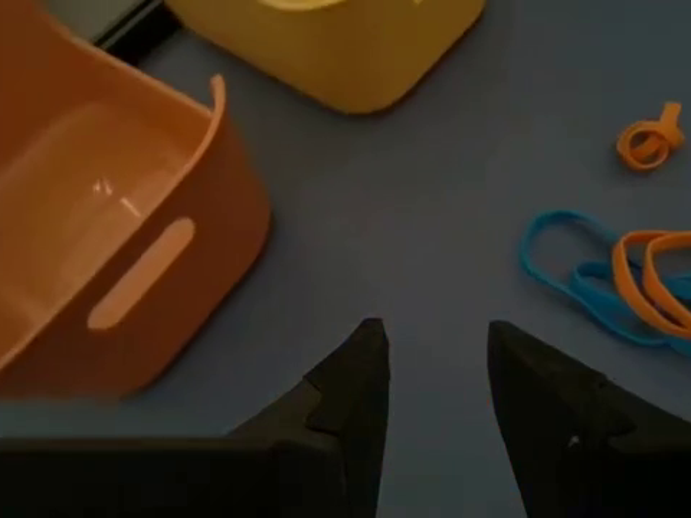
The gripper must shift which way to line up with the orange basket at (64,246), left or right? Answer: Left.
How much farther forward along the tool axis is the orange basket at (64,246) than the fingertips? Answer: 13.6 cm.
